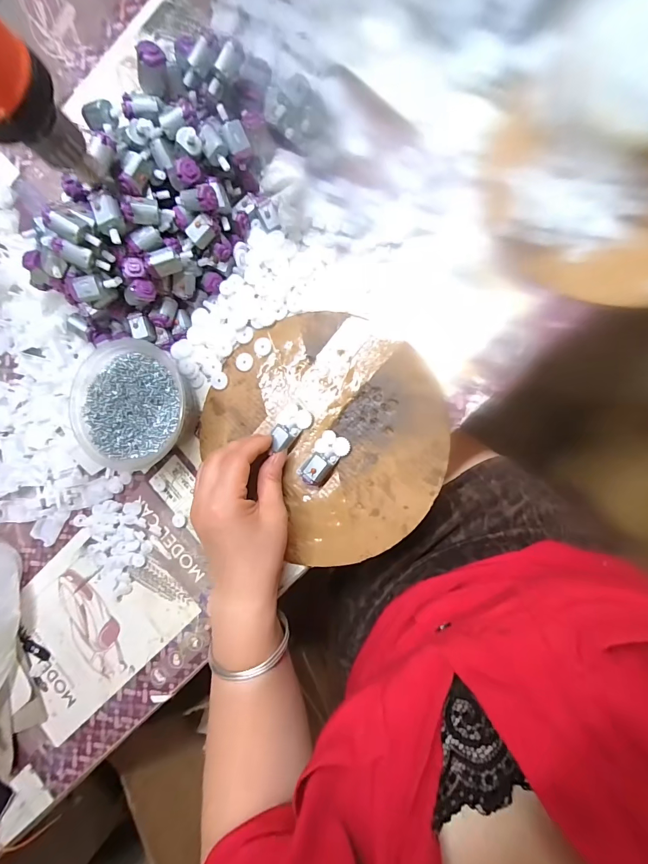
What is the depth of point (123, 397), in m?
0.321
